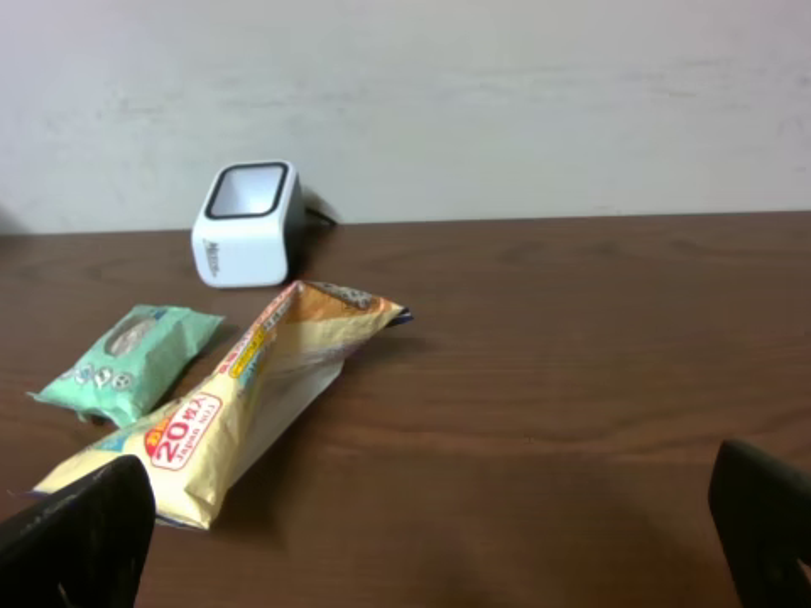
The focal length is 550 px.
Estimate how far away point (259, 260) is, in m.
0.50
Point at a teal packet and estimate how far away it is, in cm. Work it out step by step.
Location: (124, 374)
Endpoints: (79, 413), (195, 312)
Apparent span = √((195 − 79)² + (413 − 312)²) = 154 px
Real span ≈ 10.2 cm
Depth = focal length × real span / apparent span = 550 × 10.2 / 154 = 36.4 cm
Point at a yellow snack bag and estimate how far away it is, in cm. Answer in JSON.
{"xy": [206, 436], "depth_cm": 24.8}
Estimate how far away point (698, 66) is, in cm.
51.4
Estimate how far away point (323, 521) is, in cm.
28.9
